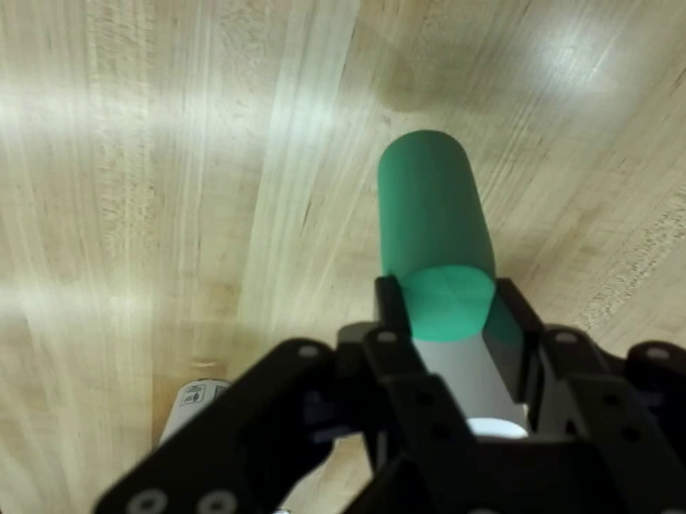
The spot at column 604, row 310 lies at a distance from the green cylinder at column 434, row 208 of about 0.231 m.
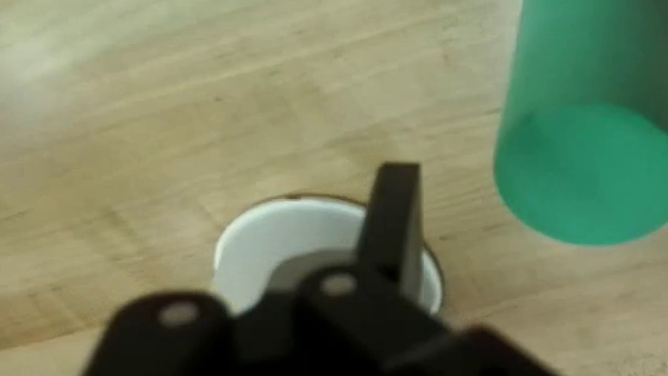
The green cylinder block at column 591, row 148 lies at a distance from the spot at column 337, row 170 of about 0.146 m.
